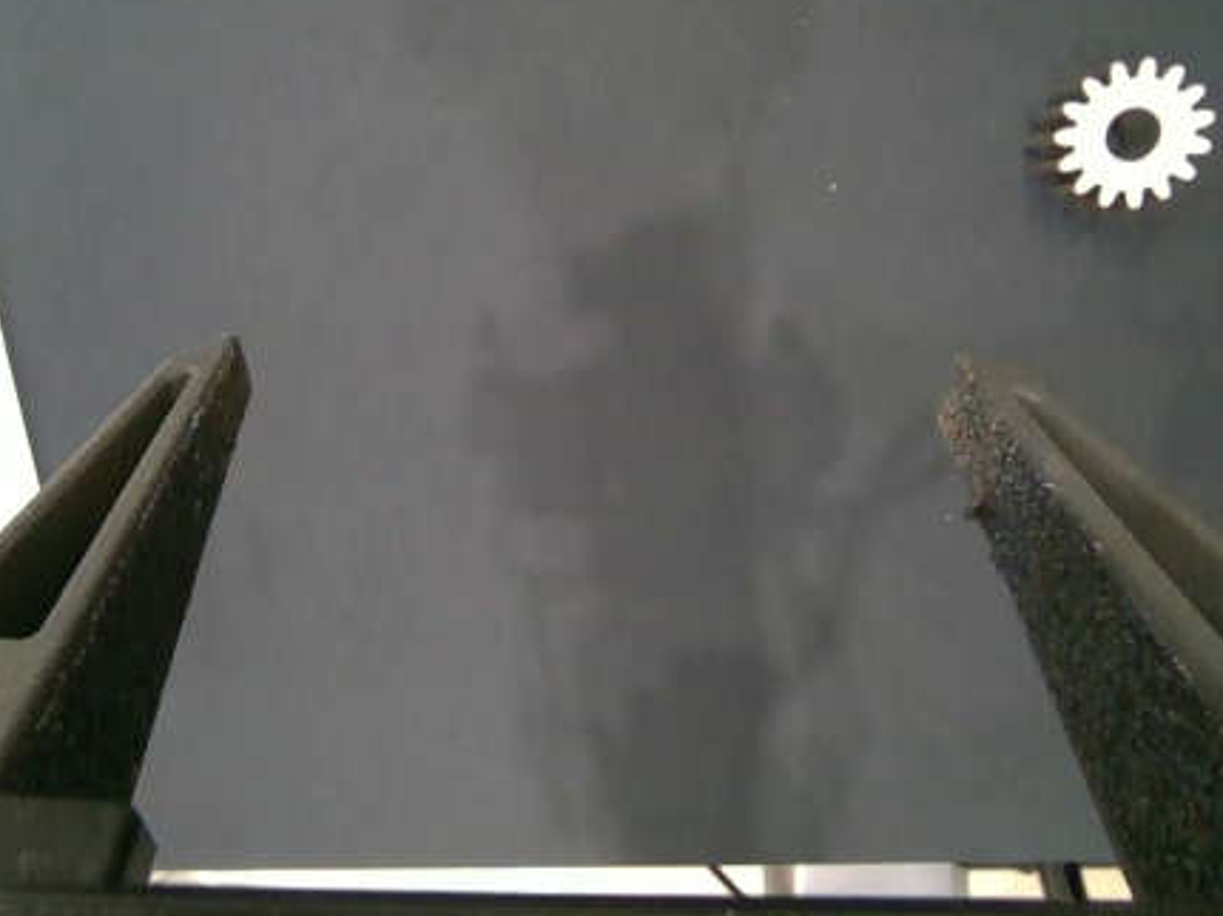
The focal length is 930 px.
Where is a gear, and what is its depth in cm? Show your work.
Position in the image: (1139, 92)
Endpoints: (1062, 156), (1202, 110)
Size in pixels = sqrt((1202 - 1062)**2 + (156 - 110)**2) = 147 px
Physical size ~ 4.0 cm
Distance = focal length * physical size / size in pixels = 930 * 4.0 / 147 = 25.3 cm
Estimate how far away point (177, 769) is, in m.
0.396
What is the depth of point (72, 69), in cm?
33.8
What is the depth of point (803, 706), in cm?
34.8
